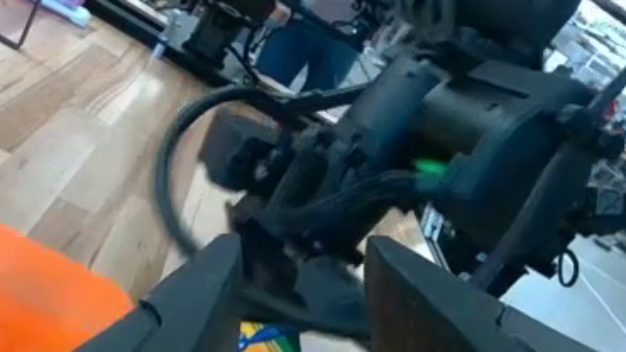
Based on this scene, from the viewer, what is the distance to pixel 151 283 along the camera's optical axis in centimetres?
36.2

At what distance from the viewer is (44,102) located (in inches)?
18.20

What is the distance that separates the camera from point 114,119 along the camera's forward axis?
51.2 cm

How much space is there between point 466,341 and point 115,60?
634mm

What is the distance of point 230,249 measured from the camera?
0.315 ft

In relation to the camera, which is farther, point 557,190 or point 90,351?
point 557,190

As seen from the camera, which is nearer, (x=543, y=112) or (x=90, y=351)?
(x=90, y=351)

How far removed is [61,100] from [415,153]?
0.348 m

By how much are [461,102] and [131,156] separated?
30.7 centimetres

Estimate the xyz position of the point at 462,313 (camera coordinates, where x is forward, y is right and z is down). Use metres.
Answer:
(0.075, 0.020, 0.018)

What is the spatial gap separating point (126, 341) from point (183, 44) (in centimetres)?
72.5

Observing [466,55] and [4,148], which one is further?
[4,148]

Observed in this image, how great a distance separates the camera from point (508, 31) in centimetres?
29.4

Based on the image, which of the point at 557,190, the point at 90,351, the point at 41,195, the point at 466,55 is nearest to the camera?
the point at 90,351

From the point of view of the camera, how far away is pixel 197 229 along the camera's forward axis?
44.6cm

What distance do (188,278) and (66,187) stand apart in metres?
0.348

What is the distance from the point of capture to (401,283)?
87 mm

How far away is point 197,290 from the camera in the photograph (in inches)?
3.06

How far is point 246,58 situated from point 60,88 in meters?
0.321

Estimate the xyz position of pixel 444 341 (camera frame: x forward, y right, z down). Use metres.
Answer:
(0.074, 0.017, 0.022)

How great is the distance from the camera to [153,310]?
7.1 cm

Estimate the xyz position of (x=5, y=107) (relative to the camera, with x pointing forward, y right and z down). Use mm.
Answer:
(421, -249, -55)

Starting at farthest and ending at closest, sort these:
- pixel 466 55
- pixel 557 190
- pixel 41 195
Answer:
pixel 41 195, pixel 466 55, pixel 557 190
